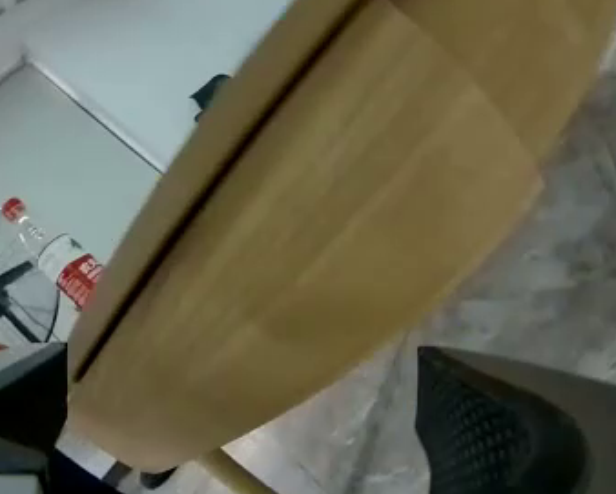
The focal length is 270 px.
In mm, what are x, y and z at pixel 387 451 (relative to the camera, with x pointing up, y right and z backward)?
(-340, 148, -431)

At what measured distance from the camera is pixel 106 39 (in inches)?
51.28

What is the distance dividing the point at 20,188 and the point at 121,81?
37.76 inches

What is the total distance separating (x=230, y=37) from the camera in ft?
5.34

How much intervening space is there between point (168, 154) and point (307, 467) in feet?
5.10

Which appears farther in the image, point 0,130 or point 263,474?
point 0,130

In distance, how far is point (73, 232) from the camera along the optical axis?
1218 millimetres

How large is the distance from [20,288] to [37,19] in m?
2.14

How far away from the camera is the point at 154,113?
54.80 inches

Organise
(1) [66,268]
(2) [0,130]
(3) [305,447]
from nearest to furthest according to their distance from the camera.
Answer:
(1) [66,268] → (3) [305,447] → (2) [0,130]

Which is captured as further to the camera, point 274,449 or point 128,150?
point 128,150

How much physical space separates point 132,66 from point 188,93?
46.1 centimetres

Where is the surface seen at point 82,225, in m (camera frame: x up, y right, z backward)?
(0.103, -1.271, -1.251)

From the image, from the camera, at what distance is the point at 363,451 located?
0.46 m

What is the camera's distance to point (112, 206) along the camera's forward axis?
134.8cm

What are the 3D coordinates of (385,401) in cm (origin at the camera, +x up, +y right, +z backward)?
(-28.9, 15.5, -51.1)

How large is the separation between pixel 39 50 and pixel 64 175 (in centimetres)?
103.1

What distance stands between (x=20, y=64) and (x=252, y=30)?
1.84 meters

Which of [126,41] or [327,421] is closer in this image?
[327,421]

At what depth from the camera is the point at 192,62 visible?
5.140 ft

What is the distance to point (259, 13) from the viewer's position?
141.5 cm

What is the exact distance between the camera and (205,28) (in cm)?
161.7

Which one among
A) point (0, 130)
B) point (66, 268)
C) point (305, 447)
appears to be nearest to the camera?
point (66, 268)
